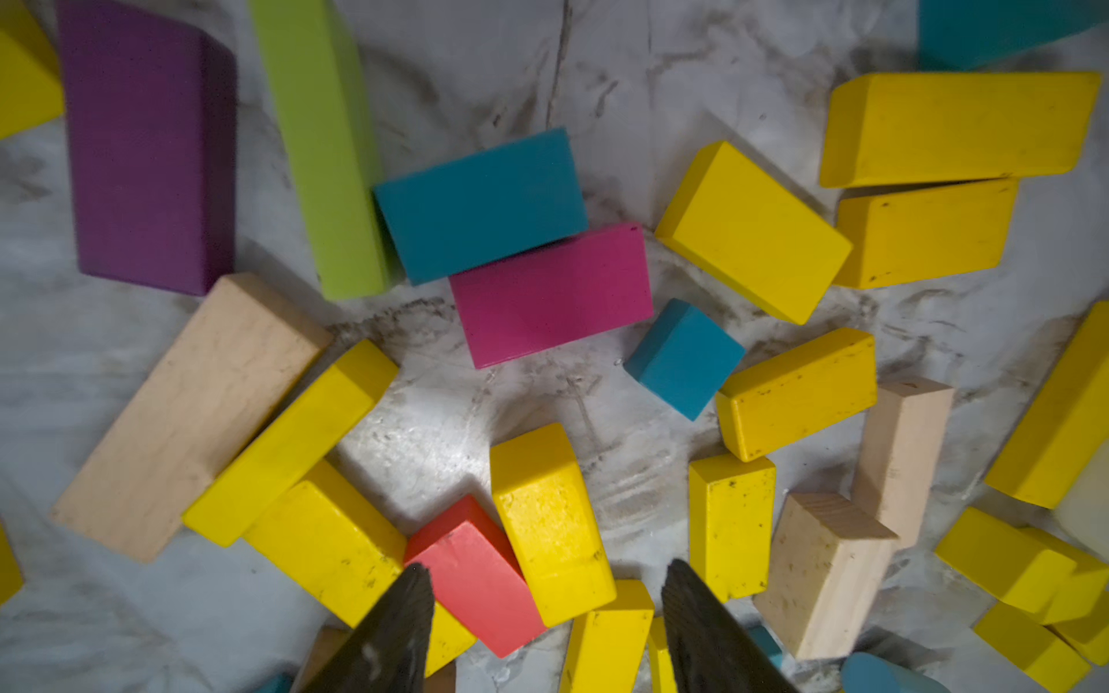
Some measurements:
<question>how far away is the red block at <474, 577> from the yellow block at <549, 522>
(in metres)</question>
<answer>0.041 m or so.</answer>
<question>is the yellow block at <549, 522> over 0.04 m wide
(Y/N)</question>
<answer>N</answer>
